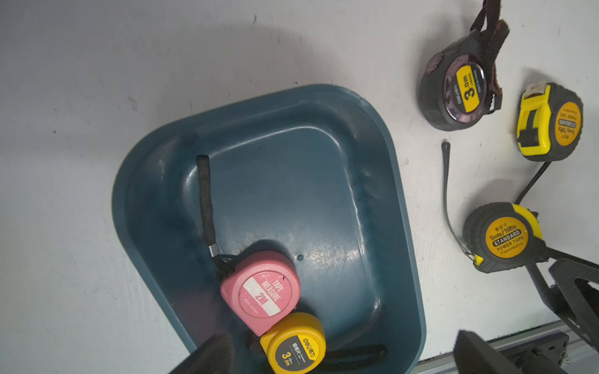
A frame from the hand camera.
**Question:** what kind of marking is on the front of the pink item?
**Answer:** it has a white label with 2m printed on it.

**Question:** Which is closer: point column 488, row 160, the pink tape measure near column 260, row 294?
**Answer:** pink tape measure near column 260, row 294

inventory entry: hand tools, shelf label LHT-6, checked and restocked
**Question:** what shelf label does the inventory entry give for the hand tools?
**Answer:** LHT-6

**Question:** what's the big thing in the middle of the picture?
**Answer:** a dark blue plastic tray

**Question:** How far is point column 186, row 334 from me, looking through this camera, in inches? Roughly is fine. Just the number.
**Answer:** 6

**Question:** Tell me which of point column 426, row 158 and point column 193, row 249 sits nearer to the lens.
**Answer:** point column 193, row 249

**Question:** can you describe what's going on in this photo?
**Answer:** a dark blue plastic tray sits on a pale surface with a pink tape measure and a yellow one inside it. three more tape measures, mostly black with yellow parts or labels, lie to the right of the tray. dark gripper parts show along the bottom edge.

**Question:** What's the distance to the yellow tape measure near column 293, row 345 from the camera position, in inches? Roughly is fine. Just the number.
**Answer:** 9

